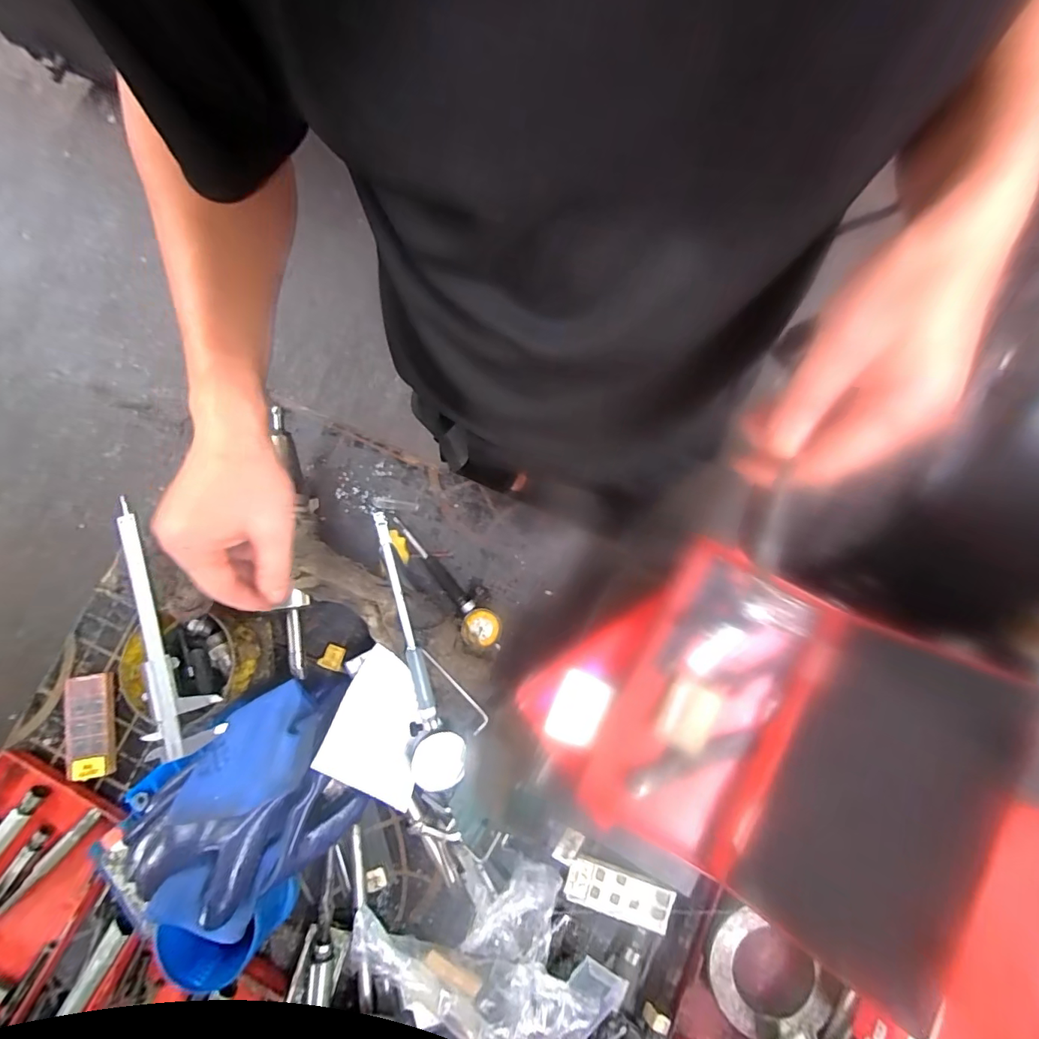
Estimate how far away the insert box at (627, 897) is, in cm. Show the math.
Edges: (566, 875), (670, 914)
Actual span ≈ 10.5 cm
Span in pixels = sqrt((670 - 566)^2 + (914 - 875)^2) = 111 px
Focal length ≈ 490 px
Distance = focal length * actual span / span in pixels = 490 * 10.5 / 111 = 46.4 cm
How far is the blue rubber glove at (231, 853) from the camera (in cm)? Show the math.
Edges: (347, 681), (137, 931)
Actual span ≈ 29.0 cm
Span in pixels = sqrt((347 - 137)^2 + (931 - 681)^2) = 326 px
Distance = focal length * actual span / span in pixels = 490 * 29.0 / 326 = 43.6 cm
